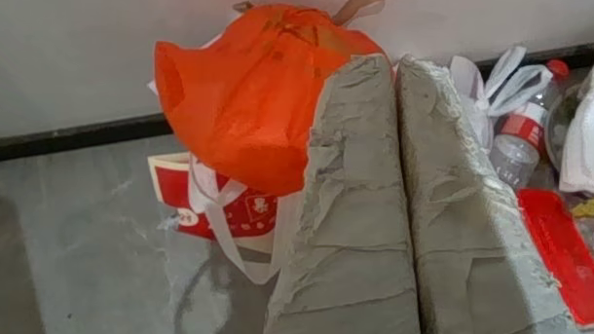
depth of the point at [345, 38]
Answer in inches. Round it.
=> 25 in
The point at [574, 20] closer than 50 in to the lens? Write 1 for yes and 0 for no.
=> 1
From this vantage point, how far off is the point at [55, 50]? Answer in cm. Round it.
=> 74 cm
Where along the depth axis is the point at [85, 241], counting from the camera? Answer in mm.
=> 876 mm
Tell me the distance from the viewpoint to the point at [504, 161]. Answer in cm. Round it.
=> 83 cm
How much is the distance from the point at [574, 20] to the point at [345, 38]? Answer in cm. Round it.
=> 36 cm
